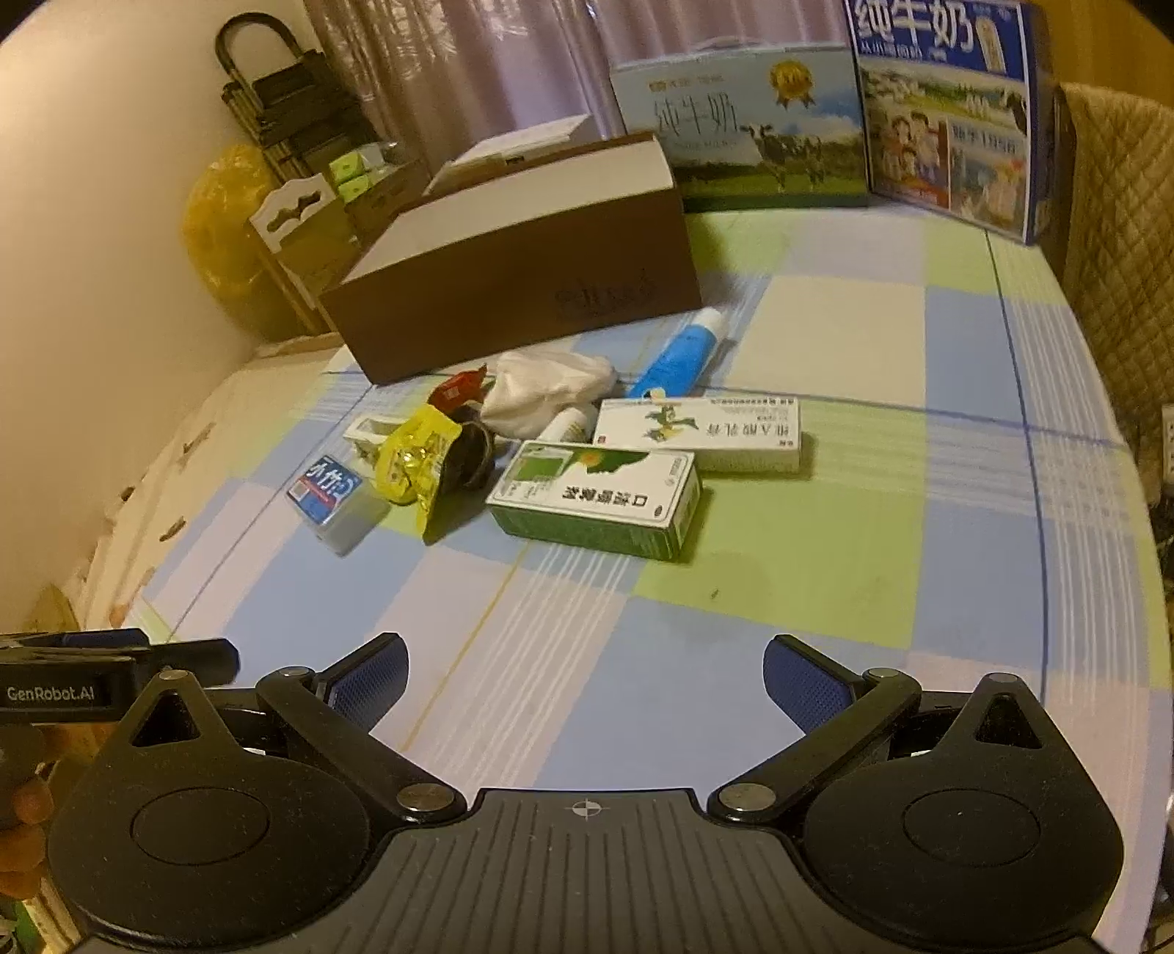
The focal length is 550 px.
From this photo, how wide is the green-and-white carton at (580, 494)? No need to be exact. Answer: 6 cm.
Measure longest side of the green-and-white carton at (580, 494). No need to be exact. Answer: 12 cm.
